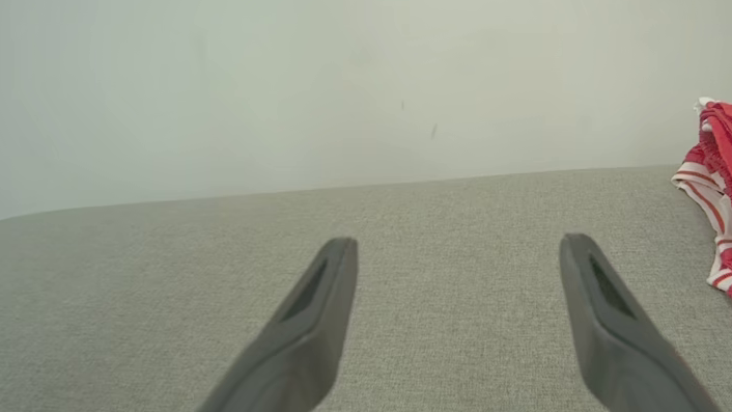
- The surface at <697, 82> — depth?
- 49.7 cm
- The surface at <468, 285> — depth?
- 31.0 cm
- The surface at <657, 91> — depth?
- 51.4 cm
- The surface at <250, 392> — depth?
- 7.8 cm
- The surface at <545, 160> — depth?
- 59.0 cm
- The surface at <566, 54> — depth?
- 52.8 cm
